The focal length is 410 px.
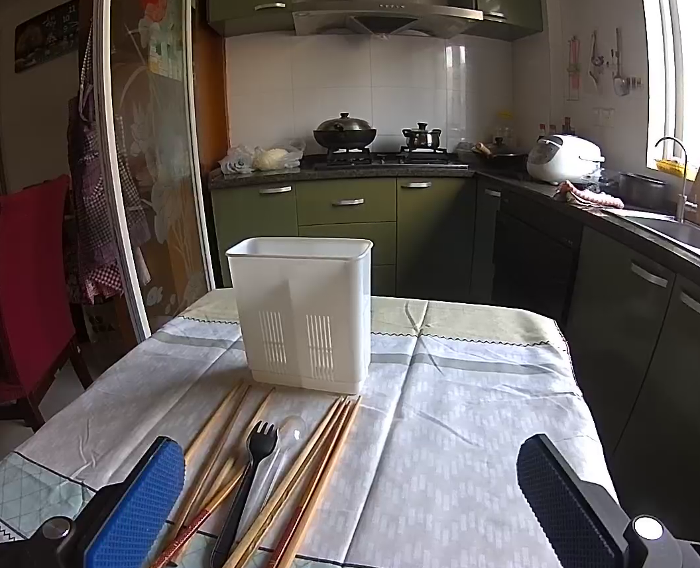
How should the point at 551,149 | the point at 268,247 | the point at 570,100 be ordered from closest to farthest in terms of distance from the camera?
the point at 268,247, the point at 551,149, the point at 570,100

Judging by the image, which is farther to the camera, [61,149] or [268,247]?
[61,149]

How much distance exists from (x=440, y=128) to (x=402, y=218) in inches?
31.01

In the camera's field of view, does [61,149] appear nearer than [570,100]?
No

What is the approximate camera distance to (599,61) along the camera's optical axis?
1469mm

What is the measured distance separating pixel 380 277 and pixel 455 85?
1300 mm

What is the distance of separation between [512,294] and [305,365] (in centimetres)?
136.6

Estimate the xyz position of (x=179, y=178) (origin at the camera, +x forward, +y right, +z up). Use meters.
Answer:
(1.496, -0.670, 0.435)

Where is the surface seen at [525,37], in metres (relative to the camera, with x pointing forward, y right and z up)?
(1.962, 1.035, 1.511)

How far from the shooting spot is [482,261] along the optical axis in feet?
6.330

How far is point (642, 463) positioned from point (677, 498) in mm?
160

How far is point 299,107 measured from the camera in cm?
222.3

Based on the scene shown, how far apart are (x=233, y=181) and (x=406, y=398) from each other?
1639 mm

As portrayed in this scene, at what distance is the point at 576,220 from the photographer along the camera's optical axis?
109.9 cm

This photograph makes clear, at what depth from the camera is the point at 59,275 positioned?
1.125 m

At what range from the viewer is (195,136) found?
1.644 metres

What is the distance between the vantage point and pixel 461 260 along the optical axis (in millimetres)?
2060

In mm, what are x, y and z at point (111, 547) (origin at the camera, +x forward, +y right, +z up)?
(62, -52, -54)

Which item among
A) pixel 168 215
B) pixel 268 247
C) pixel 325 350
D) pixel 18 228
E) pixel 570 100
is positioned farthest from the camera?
pixel 570 100

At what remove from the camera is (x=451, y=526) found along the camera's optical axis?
26.9 cm

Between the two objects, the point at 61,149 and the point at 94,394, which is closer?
the point at 94,394

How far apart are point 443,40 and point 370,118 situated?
2.280 ft

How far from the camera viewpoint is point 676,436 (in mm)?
659
